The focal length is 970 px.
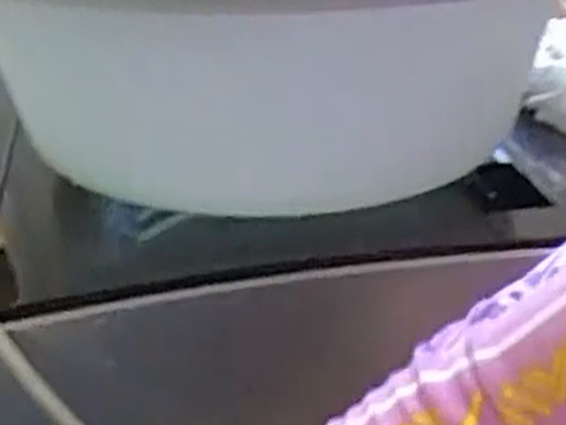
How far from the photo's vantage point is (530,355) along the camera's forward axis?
9.25 inches

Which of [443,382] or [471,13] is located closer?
[443,382]

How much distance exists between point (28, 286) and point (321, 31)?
212 millimetres

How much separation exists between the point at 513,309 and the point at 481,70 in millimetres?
268

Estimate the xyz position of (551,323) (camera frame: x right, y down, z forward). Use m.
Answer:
(0.065, 0.027, 0.231)

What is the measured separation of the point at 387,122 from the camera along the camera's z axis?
52.7 centimetres

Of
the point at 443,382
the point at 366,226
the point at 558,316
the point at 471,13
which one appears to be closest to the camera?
the point at 558,316

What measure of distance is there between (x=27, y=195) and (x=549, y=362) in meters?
0.355

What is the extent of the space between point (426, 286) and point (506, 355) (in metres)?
0.234

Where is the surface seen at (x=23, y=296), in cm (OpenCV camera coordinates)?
(-13.5, 4.4, 51.6)

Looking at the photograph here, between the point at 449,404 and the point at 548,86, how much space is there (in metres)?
0.448

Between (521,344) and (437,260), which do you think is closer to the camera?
(521,344)

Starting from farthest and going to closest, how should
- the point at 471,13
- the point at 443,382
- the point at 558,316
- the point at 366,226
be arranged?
the point at 366,226 → the point at 471,13 → the point at 443,382 → the point at 558,316

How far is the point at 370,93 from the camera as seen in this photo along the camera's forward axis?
49.2 centimetres

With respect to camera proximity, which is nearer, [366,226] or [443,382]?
[443,382]

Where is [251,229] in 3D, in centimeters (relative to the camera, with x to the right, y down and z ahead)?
(-1.6, 0.9, 50.9)

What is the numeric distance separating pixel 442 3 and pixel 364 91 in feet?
0.295

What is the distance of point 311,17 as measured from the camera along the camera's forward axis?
405 mm

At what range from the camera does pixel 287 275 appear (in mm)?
460

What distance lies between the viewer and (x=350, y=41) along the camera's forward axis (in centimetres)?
43.3

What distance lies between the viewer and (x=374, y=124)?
525 mm

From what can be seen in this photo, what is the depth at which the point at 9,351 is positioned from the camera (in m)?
0.431

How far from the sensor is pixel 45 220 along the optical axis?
1.695ft
